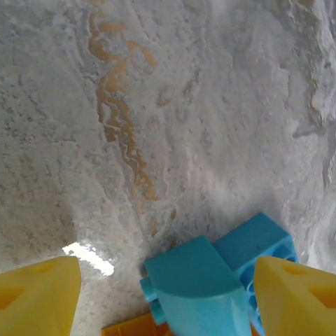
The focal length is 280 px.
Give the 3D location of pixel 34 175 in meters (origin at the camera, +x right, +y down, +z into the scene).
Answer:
(-0.043, 0.002, 0.087)

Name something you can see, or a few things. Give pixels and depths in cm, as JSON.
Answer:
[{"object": "light blue curved brick", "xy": [194, 290], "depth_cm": 9.8}]

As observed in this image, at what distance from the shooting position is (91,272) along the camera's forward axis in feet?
0.356

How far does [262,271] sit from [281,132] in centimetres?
5.9

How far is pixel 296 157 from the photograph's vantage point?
12.5cm

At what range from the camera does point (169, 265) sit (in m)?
0.111

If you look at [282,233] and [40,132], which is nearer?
[40,132]

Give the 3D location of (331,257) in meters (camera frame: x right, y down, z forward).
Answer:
(0.098, 0.054, 0.165)

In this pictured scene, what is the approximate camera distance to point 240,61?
98mm

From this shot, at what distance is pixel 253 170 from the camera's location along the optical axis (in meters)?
0.118

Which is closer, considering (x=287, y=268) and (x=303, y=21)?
(x=287, y=268)

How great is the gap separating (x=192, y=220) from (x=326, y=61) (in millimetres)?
84

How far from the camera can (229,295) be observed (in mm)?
95

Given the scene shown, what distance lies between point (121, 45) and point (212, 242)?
90 millimetres

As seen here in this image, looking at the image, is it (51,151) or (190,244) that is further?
(190,244)

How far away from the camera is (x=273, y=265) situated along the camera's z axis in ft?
0.264

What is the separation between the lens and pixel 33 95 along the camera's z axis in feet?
0.259

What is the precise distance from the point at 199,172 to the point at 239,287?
4.4 centimetres
